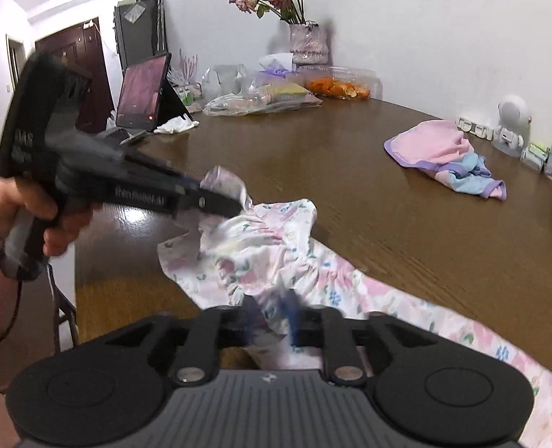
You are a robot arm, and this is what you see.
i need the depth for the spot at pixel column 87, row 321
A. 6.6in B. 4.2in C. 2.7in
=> A.
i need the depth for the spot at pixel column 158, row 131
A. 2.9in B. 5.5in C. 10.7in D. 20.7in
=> D.
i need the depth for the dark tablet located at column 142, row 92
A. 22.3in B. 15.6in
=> A.
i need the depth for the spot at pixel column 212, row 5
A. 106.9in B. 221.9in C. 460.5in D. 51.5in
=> D.
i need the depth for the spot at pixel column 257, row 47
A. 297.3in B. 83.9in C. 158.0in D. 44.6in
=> D.
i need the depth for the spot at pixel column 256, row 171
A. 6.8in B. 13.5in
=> B.
